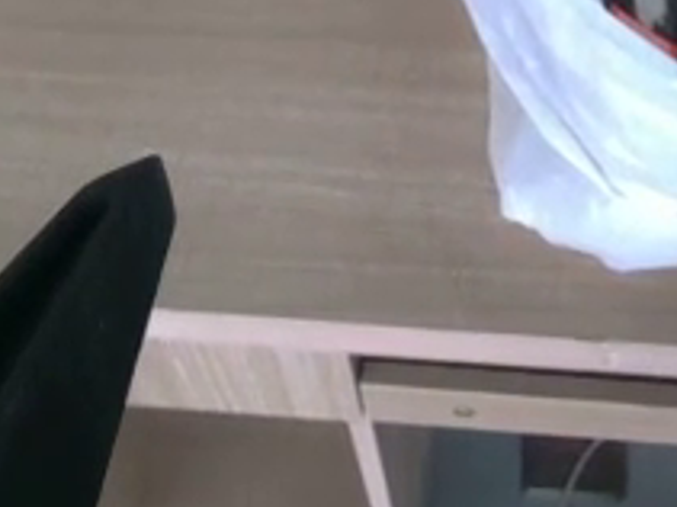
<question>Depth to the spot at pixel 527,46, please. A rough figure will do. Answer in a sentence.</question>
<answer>From where the picture was taken, the spot at pixel 527,46 is about 38 centimetres away.</answer>
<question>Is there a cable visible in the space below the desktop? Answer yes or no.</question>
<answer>Yes</answer>
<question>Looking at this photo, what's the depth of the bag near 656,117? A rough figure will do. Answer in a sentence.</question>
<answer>The picture puts the bag near 656,117 at a depth of 34 centimetres.</answer>
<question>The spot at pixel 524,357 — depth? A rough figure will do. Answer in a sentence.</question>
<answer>Looking through the camera, the spot at pixel 524,357 is about 44 centimetres away.</answer>
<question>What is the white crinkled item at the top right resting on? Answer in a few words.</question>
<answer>the wood-grain desktop</answer>
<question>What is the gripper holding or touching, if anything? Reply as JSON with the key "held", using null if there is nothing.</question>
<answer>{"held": null}</answer>
